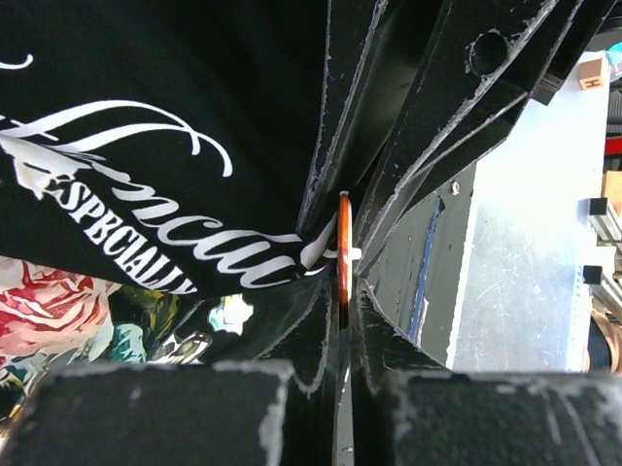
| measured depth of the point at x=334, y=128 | 5in |
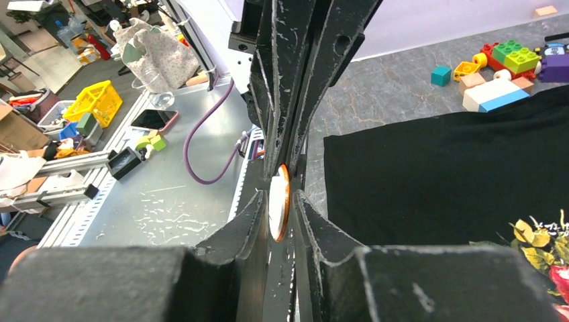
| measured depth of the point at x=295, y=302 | 15in |
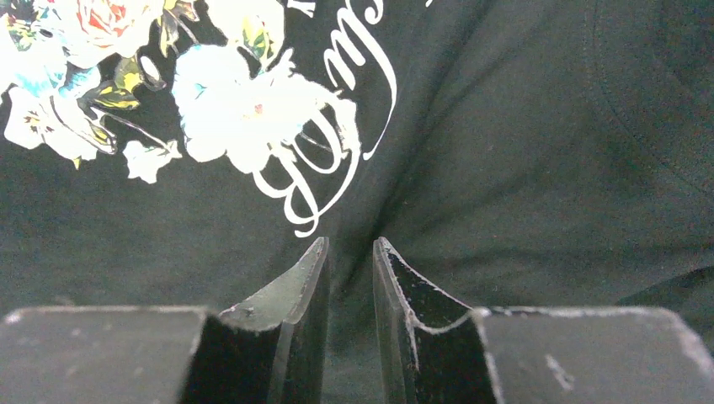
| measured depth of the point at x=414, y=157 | 6in |
